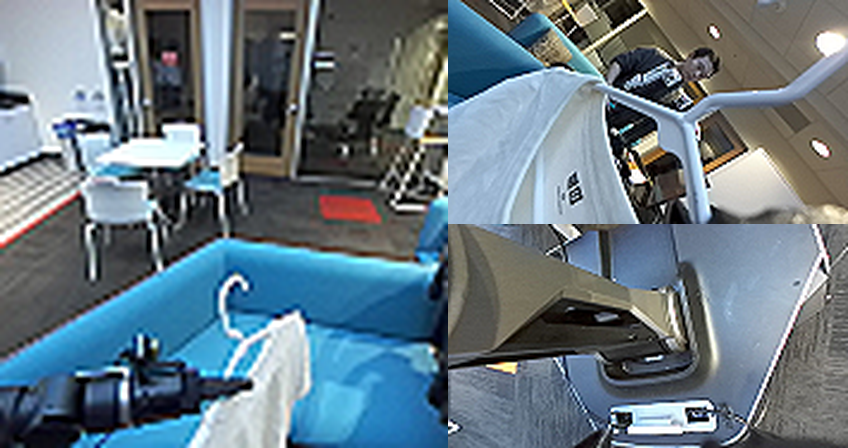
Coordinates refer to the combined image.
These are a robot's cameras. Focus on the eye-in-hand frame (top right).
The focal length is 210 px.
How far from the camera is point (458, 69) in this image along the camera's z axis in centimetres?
82.0

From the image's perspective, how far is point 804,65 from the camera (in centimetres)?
262.1

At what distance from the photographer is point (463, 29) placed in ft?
2.462

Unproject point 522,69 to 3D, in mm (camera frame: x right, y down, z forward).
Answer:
(-563, -220, 980)

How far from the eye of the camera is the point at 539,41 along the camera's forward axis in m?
1.648

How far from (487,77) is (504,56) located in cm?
11.7

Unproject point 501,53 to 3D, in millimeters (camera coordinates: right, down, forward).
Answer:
(-596, -267, 881)

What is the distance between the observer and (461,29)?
745 millimetres

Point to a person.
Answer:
(654, 72)

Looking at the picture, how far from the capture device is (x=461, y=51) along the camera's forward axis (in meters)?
0.781

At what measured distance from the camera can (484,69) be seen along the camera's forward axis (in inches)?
34.36

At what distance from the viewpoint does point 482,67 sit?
0.862m
